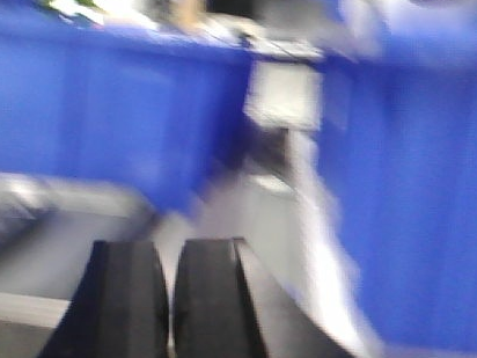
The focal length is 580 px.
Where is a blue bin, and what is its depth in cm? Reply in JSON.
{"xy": [423, 162], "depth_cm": 27.8}
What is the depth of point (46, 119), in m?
0.543
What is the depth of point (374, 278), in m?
0.297
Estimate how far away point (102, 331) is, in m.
0.086
